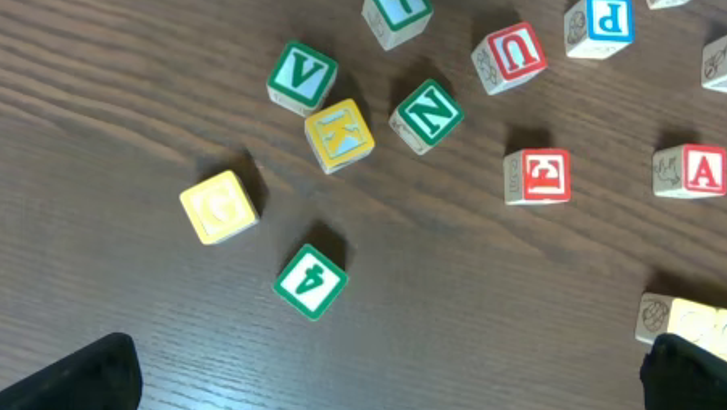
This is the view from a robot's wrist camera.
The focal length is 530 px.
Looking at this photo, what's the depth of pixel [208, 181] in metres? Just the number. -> 0.279
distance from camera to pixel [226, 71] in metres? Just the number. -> 0.314
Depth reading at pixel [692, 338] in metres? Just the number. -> 0.299
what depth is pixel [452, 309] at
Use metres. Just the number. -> 0.318
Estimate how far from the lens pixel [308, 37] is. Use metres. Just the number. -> 0.320
